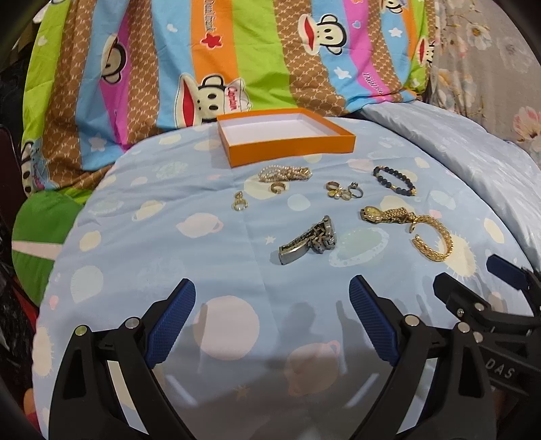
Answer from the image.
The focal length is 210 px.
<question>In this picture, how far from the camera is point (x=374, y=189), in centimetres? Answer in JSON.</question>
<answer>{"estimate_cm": 23.8}</answer>
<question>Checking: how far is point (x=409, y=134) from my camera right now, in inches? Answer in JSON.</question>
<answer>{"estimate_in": 15.1}</answer>
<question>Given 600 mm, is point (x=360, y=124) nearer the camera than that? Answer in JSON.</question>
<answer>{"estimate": true}</answer>
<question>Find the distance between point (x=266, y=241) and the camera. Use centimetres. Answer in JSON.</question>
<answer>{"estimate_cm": 18.2}</answer>
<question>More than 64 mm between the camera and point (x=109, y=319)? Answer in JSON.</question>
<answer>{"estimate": true}</answer>
